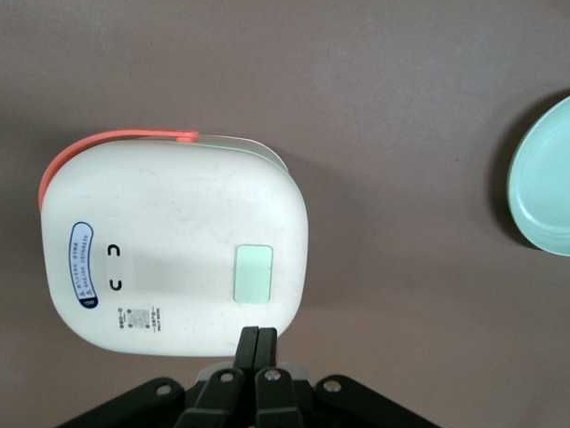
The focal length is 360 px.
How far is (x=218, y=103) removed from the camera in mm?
391

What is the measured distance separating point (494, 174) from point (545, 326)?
0.237 m

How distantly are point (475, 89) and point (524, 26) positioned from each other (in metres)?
0.079

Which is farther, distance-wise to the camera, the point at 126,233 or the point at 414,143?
the point at 414,143

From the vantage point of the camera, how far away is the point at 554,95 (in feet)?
1.323

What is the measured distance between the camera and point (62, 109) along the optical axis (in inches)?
15.16

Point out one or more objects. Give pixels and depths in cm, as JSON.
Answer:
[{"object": "button", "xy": [253, 273], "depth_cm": 24.8}]

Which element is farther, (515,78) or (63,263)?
(515,78)

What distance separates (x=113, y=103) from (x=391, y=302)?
1.342 feet

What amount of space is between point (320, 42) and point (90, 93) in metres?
0.252

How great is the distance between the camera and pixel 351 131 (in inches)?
15.96

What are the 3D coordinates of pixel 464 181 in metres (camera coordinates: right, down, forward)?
(0.214, -0.039, 0.427)

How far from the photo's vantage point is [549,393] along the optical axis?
522mm

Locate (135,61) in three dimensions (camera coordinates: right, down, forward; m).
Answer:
(-0.157, -0.161, 0.376)

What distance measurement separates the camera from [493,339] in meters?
0.492

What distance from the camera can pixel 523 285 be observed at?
0.470m

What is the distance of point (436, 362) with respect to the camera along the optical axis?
0.498m
